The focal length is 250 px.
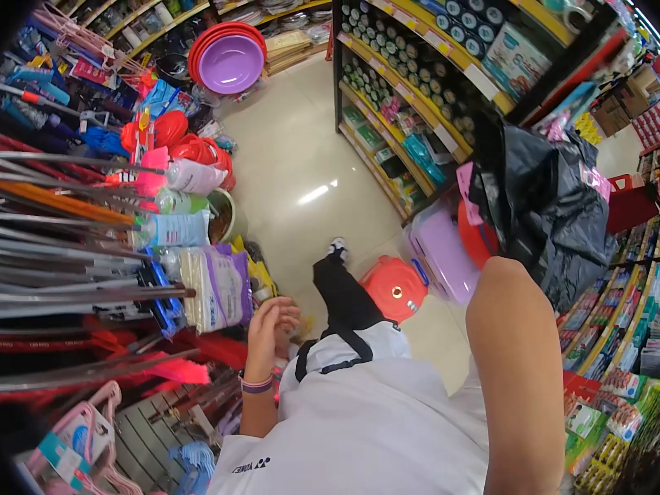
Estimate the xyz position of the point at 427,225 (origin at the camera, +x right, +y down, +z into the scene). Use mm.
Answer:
(399, -93, 985)

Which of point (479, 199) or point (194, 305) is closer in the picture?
point (479, 199)

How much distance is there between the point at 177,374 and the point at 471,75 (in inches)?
45.41

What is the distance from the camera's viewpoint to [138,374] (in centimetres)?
55.0

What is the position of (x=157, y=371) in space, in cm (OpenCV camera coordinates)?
(-54.8, 38.5, 59.2)

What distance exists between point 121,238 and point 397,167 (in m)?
1.45

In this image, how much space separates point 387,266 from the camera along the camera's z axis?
1146 millimetres

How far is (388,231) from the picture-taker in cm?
160.9

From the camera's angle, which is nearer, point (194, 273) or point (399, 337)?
point (399, 337)

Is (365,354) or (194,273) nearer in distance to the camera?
(365,354)

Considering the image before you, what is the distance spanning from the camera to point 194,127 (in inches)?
58.73

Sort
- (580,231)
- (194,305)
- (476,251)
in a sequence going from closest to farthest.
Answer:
(580,231) < (476,251) < (194,305)

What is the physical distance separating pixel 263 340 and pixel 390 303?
0.88m

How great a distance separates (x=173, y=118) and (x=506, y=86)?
1.50 m

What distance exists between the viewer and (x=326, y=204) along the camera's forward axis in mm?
1640

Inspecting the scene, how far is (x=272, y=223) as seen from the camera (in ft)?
5.17

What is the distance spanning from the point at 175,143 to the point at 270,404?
4.426ft

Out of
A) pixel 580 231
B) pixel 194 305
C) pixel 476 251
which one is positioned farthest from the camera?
pixel 194 305

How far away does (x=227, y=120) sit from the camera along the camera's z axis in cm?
181.4

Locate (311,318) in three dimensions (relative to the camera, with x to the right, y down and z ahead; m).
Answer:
(-0.112, 0.423, 1.471)

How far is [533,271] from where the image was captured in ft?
1.41

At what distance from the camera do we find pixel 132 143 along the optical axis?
801 millimetres

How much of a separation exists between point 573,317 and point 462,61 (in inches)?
79.54
